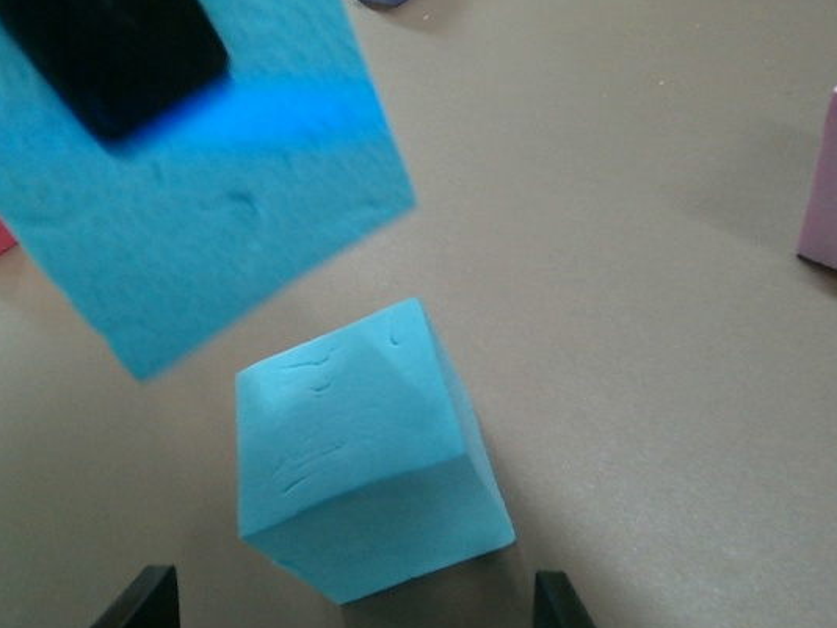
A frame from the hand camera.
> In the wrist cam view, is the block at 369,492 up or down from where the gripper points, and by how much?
27 mm up.
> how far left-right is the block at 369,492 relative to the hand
2 mm right.
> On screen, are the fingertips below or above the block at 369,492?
Below.
